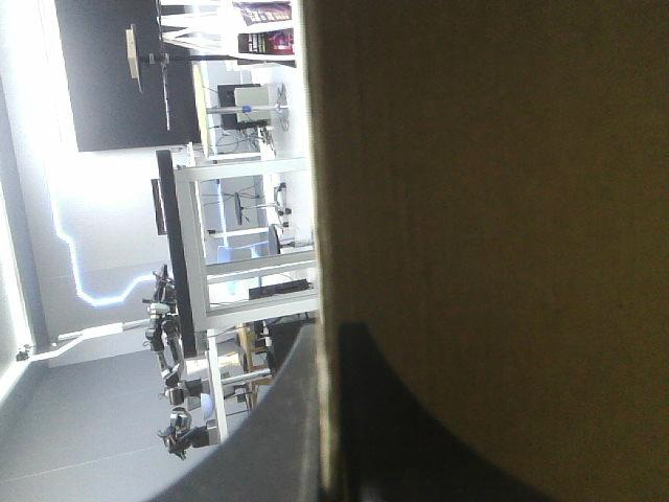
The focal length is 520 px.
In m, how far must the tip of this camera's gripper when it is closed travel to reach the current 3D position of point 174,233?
1.798

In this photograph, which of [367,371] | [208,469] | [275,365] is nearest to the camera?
[208,469]

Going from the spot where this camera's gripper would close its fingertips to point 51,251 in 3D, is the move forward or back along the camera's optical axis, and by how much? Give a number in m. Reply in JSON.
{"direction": "forward", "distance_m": 4.168}

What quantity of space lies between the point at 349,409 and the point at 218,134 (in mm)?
5007

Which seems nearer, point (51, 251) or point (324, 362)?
point (324, 362)

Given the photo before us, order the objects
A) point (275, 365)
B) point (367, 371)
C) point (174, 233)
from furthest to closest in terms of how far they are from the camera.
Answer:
point (275, 365) > point (174, 233) > point (367, 371)

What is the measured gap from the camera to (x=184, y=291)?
1882 mm

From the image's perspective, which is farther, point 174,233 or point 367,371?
point 174,233

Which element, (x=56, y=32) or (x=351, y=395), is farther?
(x=56, y=32)

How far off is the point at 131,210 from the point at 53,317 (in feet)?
3.639

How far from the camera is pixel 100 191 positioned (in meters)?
4.278

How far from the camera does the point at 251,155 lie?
199.82 inches

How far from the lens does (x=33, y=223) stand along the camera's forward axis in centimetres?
422.2

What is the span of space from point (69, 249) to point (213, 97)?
182.6cm

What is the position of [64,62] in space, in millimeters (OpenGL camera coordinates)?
(-2025, 1241, -3977)

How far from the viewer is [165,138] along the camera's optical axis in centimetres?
426.0

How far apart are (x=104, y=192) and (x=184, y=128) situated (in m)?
0.852

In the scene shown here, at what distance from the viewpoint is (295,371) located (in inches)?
3.67

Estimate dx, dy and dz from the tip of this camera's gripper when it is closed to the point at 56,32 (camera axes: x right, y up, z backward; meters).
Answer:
(-2.054, 1.475, -3.804)

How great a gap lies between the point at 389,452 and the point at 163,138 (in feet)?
14.667

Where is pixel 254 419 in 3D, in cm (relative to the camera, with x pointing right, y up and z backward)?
(-1.1, -3.0, -7.9)

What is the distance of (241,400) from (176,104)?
7.752 feet

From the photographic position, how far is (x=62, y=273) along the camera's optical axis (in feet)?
14.208

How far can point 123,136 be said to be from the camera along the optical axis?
4.192 meters

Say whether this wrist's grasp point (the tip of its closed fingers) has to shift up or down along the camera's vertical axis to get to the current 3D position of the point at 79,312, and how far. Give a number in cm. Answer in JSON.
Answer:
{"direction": "down", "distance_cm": 70.7}

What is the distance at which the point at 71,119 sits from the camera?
4.105 m

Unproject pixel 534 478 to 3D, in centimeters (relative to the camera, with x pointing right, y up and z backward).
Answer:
(5.7, -7.1, -14.5)
